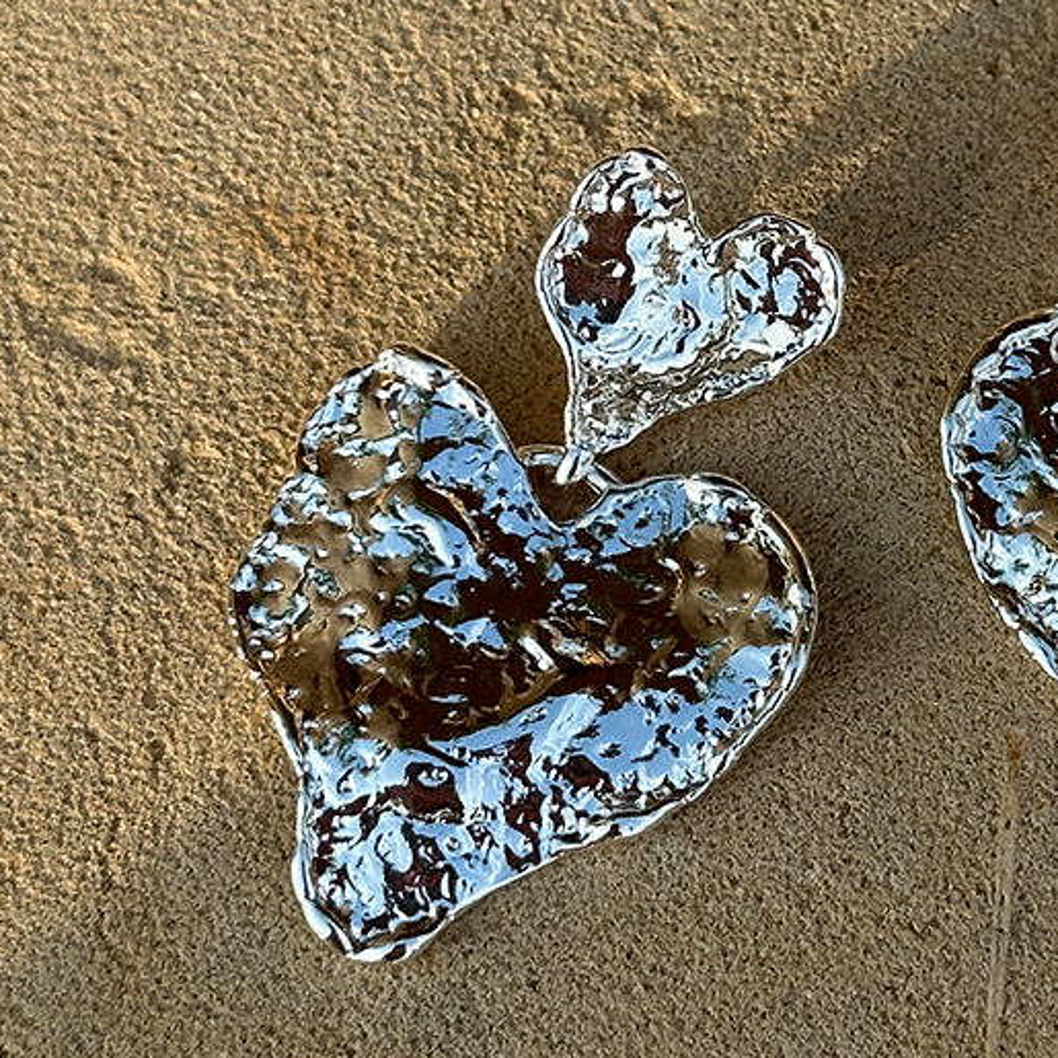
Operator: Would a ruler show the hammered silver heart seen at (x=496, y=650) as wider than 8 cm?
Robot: No.
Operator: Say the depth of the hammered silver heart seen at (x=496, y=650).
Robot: 17.1 cm.
